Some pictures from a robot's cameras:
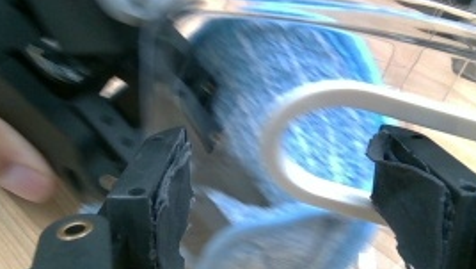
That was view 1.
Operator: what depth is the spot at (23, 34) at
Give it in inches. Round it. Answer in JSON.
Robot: {"result_in": 5}
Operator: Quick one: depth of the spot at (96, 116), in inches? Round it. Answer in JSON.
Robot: {"result_in": 5}
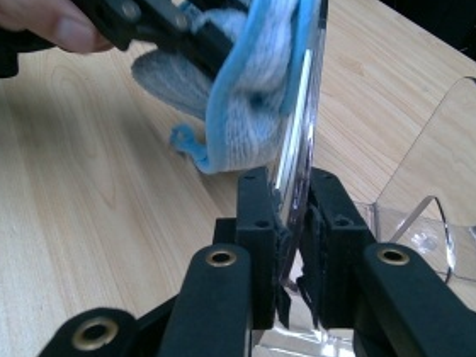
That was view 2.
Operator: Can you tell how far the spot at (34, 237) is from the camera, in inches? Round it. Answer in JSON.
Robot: {"result_in": 9}
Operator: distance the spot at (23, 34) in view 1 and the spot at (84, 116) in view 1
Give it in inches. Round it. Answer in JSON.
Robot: {"result_in": 1}
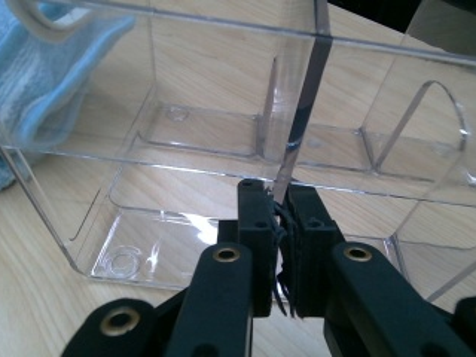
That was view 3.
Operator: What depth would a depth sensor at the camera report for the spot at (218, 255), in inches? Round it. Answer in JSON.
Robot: {"result_in": 3}
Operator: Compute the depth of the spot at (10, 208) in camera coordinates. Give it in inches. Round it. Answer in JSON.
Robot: {"result_in": 7}
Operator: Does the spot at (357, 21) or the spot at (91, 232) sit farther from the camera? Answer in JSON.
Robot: {"result": "spot at (357, 21)"}
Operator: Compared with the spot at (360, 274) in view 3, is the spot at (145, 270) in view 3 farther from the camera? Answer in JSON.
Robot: {"result": true}
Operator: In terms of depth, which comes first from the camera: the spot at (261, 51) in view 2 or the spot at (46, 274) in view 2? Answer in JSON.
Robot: {"result": "spot at (261, 51) in view 2"}
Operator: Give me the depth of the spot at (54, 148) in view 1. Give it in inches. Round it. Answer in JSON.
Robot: {"result_in": 5}
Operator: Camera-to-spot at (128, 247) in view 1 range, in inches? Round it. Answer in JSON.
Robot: {"result_in": 3}
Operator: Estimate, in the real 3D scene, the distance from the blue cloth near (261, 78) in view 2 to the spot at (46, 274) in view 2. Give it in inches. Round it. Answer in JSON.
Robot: {"result_in": 6}
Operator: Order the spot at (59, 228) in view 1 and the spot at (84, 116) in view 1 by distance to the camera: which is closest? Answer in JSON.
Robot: {"result": "spot at (59, 228) in view 1"}
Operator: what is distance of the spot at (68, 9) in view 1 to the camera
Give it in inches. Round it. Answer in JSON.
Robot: {"result_in": 4}
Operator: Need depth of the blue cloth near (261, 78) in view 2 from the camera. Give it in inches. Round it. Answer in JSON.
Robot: {"result_in": 6}
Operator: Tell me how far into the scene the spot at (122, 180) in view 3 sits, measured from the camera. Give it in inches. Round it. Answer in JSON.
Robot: {"result_in": 8}
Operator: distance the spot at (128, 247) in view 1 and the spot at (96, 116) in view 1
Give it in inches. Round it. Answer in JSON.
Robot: {"result_in": 3}
